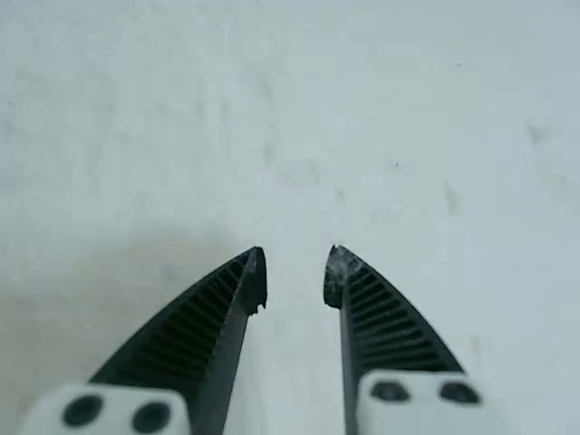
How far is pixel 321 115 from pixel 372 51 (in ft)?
0.160

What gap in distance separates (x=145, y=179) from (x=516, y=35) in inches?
8.99

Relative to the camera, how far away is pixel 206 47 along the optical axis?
18.9 cm

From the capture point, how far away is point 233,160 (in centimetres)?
18.3

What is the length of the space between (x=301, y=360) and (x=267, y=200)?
0.071 metres

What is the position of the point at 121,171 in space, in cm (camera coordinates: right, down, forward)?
(-7.3, -1.9, 17.0)

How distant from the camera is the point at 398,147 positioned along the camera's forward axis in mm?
208

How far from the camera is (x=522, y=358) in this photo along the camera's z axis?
8.07 inches

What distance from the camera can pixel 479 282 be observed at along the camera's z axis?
0.680ft

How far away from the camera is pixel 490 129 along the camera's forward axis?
227 millimetres

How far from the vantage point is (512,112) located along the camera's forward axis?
0.234 metres

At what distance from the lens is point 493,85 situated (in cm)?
23.4

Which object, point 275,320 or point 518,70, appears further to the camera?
point 518,70

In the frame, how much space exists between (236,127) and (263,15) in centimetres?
5.7

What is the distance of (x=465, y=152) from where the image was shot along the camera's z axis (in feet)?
0.718

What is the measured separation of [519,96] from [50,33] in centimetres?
24.2

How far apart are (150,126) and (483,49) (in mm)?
189

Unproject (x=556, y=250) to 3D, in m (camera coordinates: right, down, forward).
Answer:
(0.142, 0.018, 0.226)

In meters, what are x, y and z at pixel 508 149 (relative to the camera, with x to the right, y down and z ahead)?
(0.117, -0.038, 0.228)
